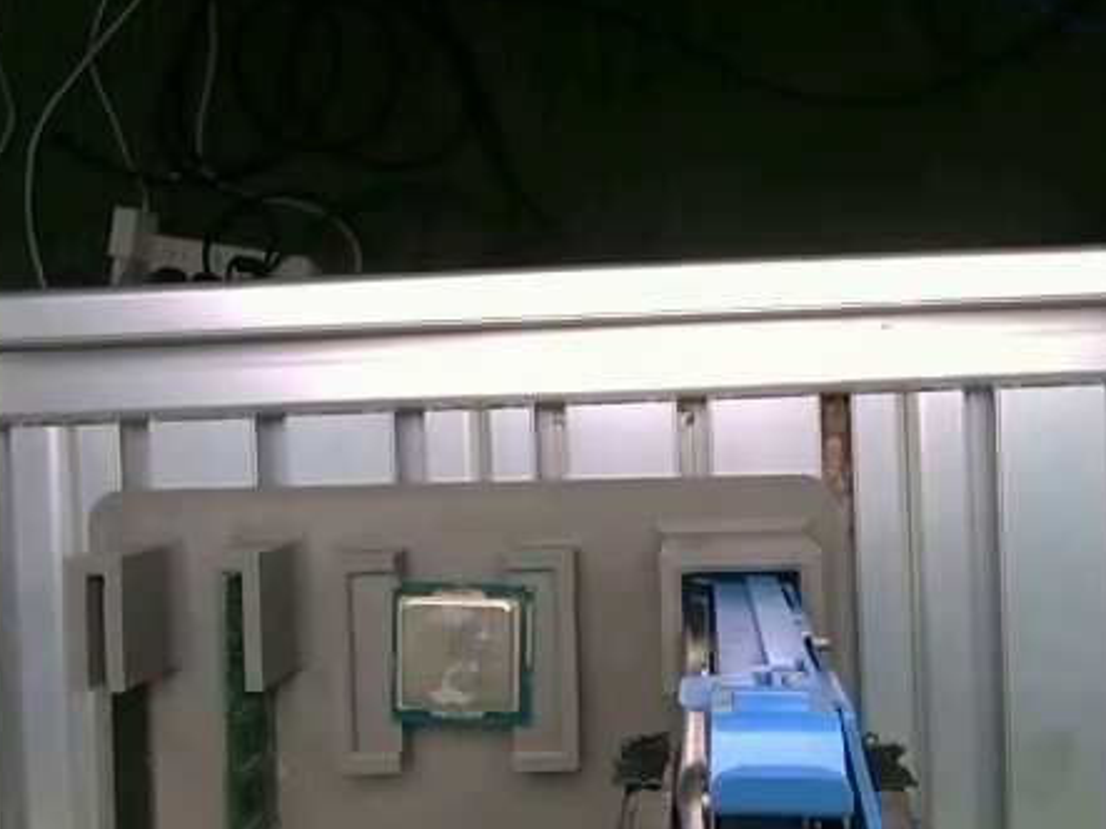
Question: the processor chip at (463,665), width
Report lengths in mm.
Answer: 35 mm

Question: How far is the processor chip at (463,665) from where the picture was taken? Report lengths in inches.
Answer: 10.2 in

